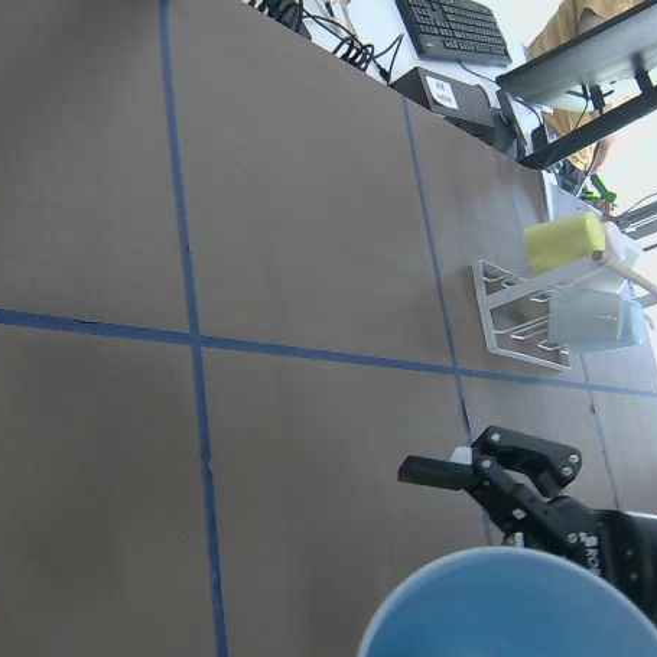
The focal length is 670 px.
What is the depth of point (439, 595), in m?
0.210
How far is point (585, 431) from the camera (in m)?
1.050
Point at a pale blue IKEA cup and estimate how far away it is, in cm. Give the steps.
Location: (495, 620)
Opposite edges: (371, 620), (647, 620)
Size in the image = 647 − 371 = 276 px
Actual size ≈ 8.6 cm
Distance from the camera = focal length × actual size / size in the image = 670 × 8.6 / 276 = 20.9 cm
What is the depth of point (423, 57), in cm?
125.5
